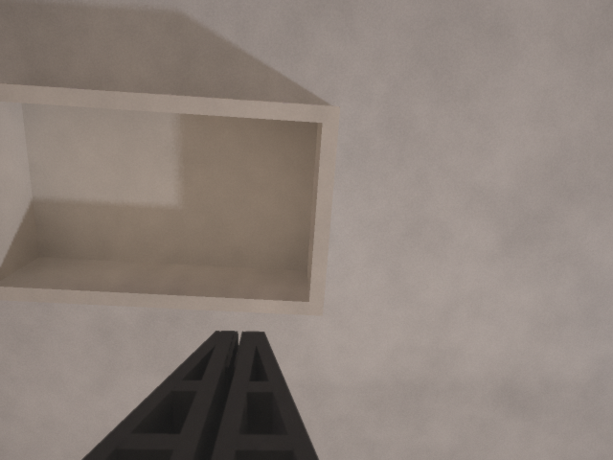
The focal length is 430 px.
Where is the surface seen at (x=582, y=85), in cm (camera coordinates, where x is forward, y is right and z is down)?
(19.4, 12.3, -6.4)

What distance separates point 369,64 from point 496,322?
145 millimetres

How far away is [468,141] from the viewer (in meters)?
0.20

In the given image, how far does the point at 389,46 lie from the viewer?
18.7 centimetres

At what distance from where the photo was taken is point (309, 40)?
186 millimetres

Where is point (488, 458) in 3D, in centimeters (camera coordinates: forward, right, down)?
(25.2, 10.6, 13.2)

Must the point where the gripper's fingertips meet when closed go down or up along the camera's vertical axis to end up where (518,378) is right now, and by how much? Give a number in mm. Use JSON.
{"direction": "down", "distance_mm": 50}

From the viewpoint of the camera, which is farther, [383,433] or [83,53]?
[383,433]

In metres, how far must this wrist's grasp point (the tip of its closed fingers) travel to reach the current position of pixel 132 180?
0.12

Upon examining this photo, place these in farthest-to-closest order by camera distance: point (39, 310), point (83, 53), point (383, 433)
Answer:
1. point (383, 433)
2. point (39, 310)
3. point (83, 53)

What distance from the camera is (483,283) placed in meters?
0.22

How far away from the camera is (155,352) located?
8.94 inches

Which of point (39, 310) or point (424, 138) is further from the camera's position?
point (39, 310)

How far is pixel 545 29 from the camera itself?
18.7cm

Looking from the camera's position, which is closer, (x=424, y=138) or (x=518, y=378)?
(x=424, y=138)

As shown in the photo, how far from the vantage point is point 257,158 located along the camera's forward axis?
0.645 feet

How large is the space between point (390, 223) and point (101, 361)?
0.545 ft

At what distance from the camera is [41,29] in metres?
0.18

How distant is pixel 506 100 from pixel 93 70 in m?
0.18

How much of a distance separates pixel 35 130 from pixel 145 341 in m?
0.11

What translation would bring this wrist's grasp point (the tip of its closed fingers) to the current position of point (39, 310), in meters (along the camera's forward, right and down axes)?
(0.110, -0.118, 0.011)

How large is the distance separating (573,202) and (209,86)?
179mm

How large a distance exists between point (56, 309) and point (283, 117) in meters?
0.15

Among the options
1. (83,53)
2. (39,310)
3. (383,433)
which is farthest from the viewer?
(383,433)

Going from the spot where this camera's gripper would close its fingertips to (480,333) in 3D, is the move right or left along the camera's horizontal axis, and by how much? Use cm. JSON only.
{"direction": "right", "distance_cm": 10.8}

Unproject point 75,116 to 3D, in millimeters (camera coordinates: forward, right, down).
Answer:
(190, -101, -50)

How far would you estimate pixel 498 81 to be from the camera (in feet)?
0.63
